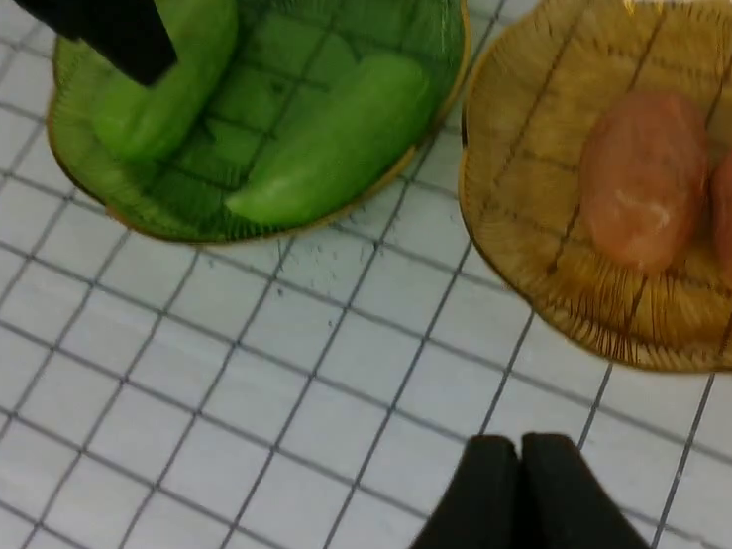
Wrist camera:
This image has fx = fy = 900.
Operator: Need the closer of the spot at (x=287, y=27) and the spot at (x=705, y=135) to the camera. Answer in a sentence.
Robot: I'd say the spot at (x=705, y=135).
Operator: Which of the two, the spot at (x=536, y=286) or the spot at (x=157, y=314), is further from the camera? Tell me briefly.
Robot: Looks like the spot at (x=157, y=314).
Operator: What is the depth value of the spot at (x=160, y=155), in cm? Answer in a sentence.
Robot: It's 56.2 centimeters away.
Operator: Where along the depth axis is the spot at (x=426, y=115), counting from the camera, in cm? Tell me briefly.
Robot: About 50.4 centimeters.
